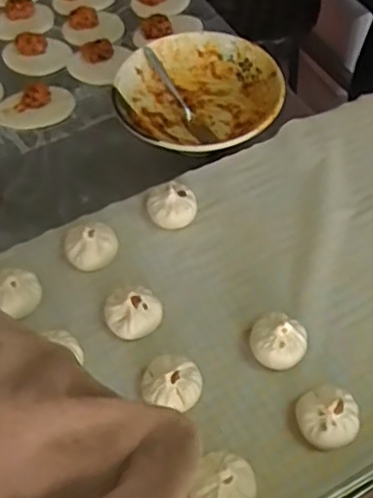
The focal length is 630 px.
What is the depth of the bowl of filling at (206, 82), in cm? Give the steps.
Edges: (111, 91), (286, 91)
Physical size ≈ 23.5 cm
Size in the image = 286 − 111 = 175 px
Depth = focal length × physical size / size in the image = 630 × 23.5 / 175 = 84.6 cm
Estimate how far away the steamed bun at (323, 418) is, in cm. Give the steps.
Edges: (294, 417), (360, 417)
Physical size ≈ 5.8 cm
Size in the image = 360 − 294 = 66 px
Depth = focal length × physical size / size in the image = 630 × 5.8 / 66 = 55.4 cm
